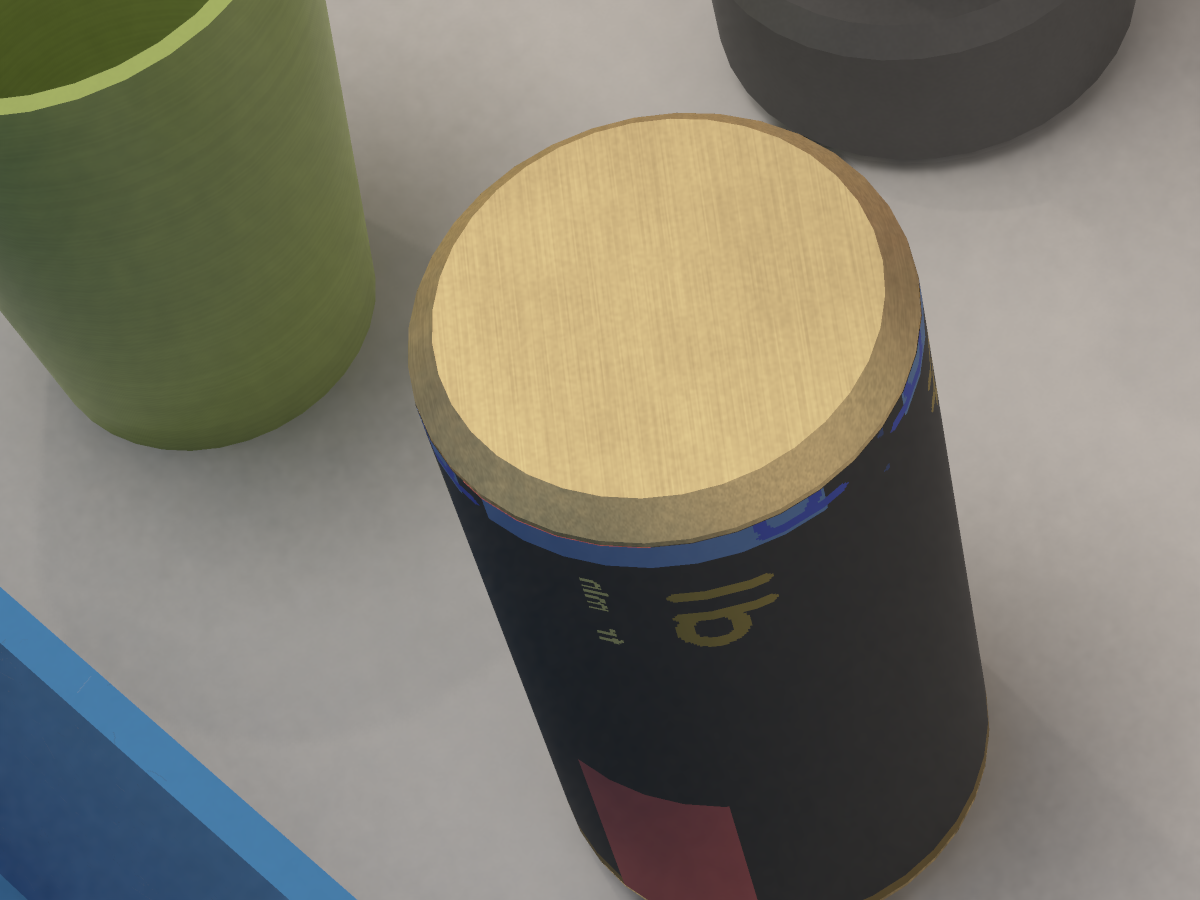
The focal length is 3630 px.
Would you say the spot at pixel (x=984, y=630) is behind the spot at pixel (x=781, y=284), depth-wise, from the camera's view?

yep

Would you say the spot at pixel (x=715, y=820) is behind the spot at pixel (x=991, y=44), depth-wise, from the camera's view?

nope

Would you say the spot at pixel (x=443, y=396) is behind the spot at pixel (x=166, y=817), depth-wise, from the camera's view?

yep

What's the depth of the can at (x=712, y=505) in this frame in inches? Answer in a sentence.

From the look of it, the can at (x=712, y=505) is 17.4 inches from the camera.

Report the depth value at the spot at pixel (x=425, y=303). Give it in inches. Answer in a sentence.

From the lens, the spot at pixel (x=425, y=303) is about 18.4 inches away.

